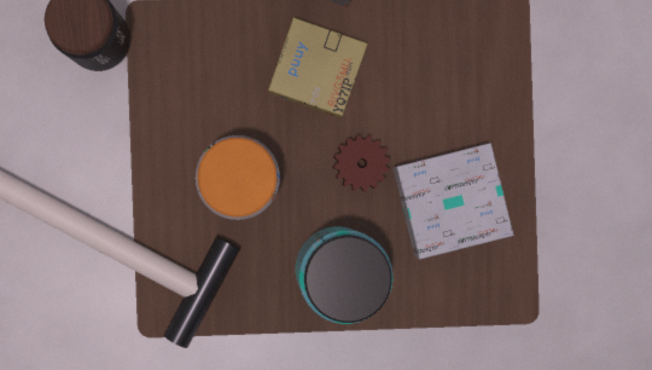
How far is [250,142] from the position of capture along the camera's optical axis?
2.757 ft

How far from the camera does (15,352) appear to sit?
3.023 ft

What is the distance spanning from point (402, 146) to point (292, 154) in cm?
10.9

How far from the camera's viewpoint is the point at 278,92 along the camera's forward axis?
2.995 ft

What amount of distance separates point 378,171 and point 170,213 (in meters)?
0.209

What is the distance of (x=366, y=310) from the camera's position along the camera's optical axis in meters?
0.829

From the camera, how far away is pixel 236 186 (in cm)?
83.9

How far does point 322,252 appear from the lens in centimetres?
82.7

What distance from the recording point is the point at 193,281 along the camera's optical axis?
35.83 inches

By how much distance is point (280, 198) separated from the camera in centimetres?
94.0

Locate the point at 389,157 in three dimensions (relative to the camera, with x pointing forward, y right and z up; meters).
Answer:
(0.949, 0.063, 0.027)

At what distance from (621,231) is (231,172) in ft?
1.323

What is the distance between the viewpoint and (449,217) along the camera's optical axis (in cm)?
92.3

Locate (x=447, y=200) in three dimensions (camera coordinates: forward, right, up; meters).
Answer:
(0.923, 0.117, -0.015)

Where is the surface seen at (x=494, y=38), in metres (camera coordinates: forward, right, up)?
(0.957, 0.167, 0.145)
